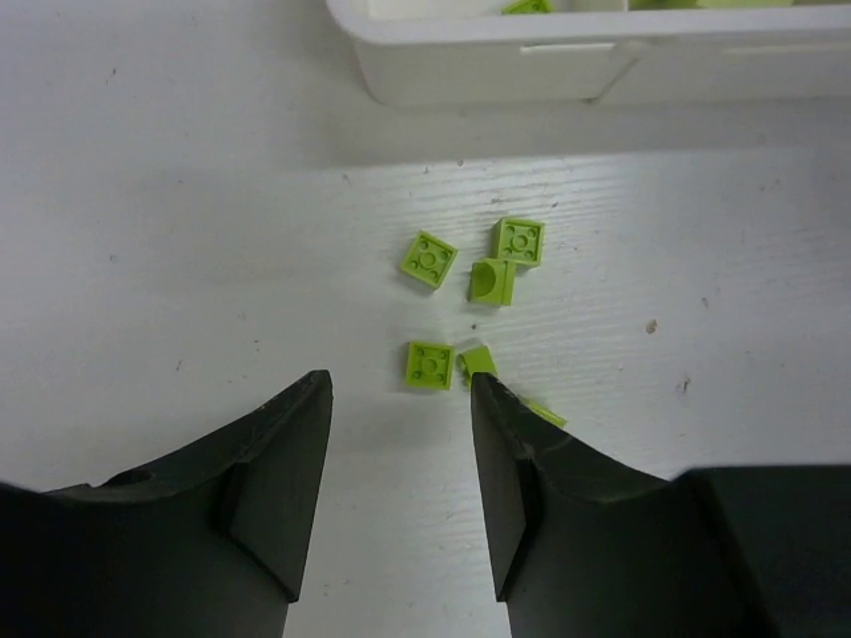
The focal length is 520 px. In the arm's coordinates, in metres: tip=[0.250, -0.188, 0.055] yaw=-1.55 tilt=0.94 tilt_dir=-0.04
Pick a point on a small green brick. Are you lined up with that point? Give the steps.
Small green brick: pixel (430, 258)
Spot straight below the gripper: (404, 377)
Error right in the image ≈ 0.009 m
Error up in the image ≈ 0.043 m
Image right, in the arm's axes = (cos(yaw), sin(yaw)) = (cos(-1.55), sin(-1.55)) = (0.021, -1.000)
Image up, in the arm's axes = (-sin(yaw), cos(yaw)) = (1.000, 0.021)
Move = error right · image right + error up · image up = 0.009 · (0.021, -1.000) + 0.043 · (1.000, 0.021) = (0.043, -0.008) m
Goal = tip + move = (0.250, -0.188) + (0.043, -0.008) = (0.293, -0.196) m
Distance to move = √(0.043² + (-0.008)²) = 0.044 m
Lined up (within 0.02 m)? 0.044 ≥ 0.02, so no
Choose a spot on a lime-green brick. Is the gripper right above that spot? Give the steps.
Lime-green brick: pixel (519, 238)
Spot straight below the gripper: (404, 377)
Error right in the image ≈ 0.042 m
Error up in the image ≈ 0.050 m
Image right, in the arm's axes = (cos(yaw), sin(yaw)) = (cos(-1.55), sin(-1.55)) = (0.021, -1.000)
Image up, in the arm's axes = (-sin(yaw), cos(yaw)) = (1.000, 0.021)
Move = error right · image right + error up · image up = 0.042 · (0.021, -1.000) + 0.050 · (1.000, 0.021) = (0.051, -0.041) m
Goal = tip + move = (0.250, -0.188) + (0.051, -0.041) = (0.301, -0.229) m
Distance to move = √(0.051² + (-0.041)²) = 0.065 m
Lined up (within 0.02 m)? 0.065 ≥ 0.02, so no
